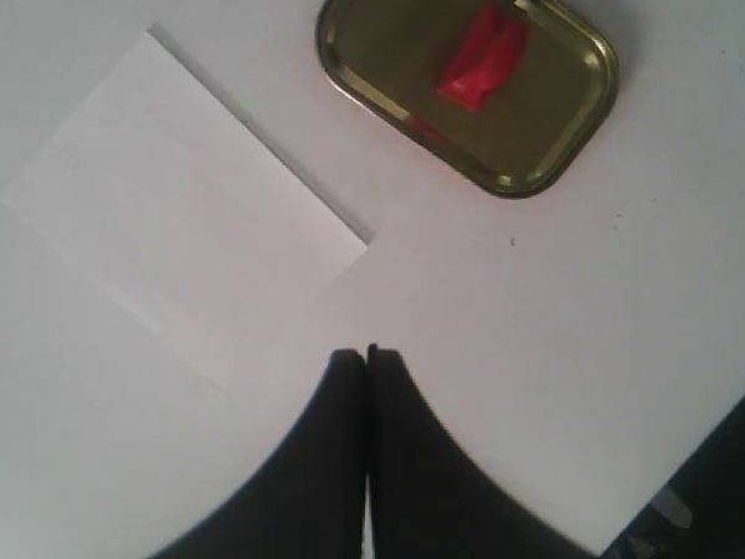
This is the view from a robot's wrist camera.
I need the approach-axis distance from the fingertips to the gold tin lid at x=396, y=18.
19.4 cm
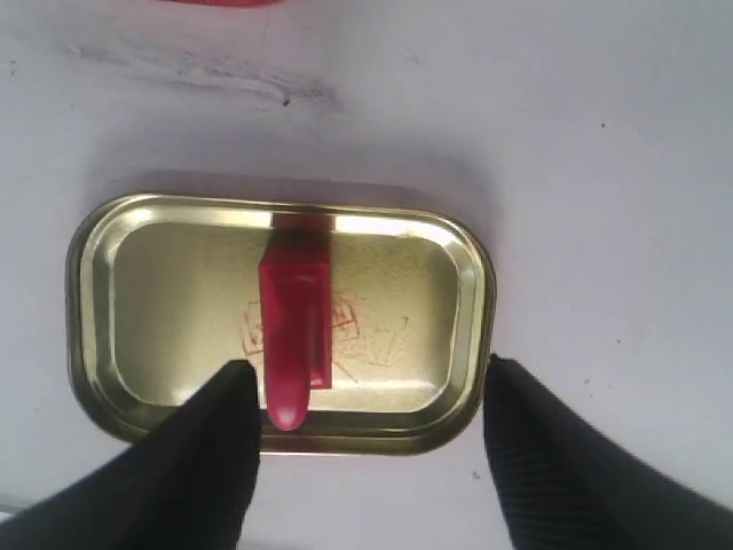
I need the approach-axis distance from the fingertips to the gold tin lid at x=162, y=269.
6.9 cm
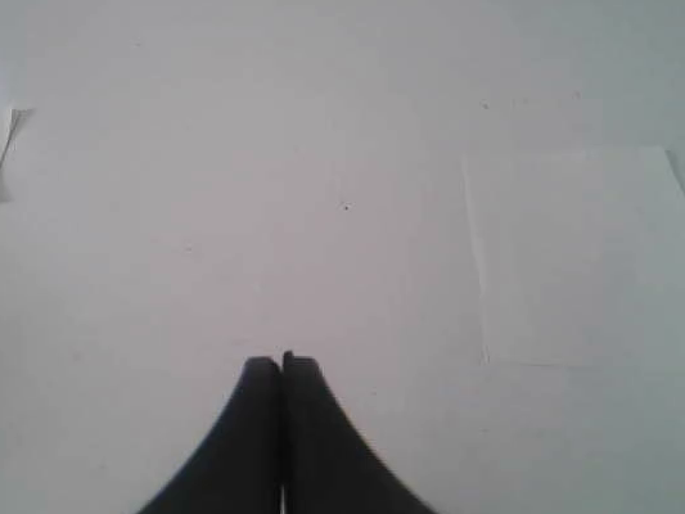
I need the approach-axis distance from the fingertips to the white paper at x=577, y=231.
19.0 cm
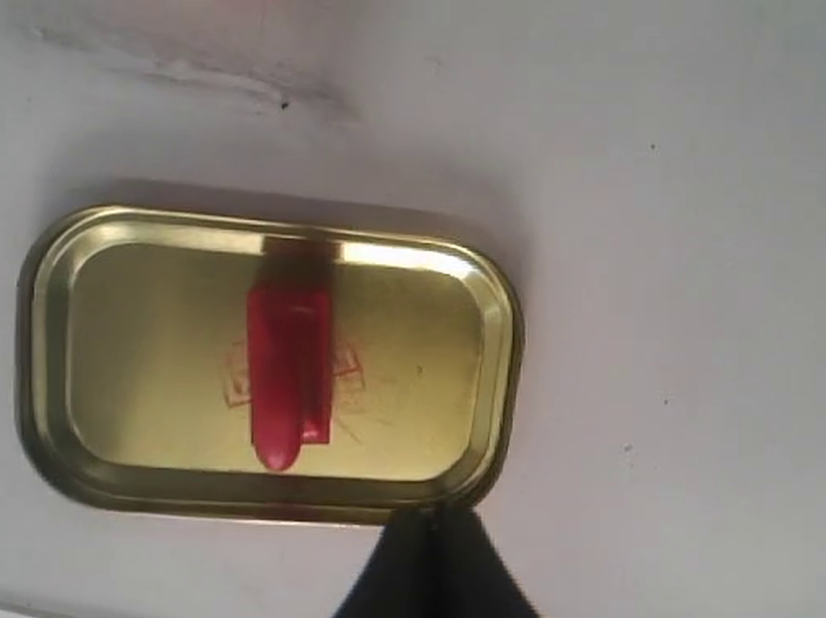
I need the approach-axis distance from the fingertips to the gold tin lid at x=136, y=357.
11.0 cm
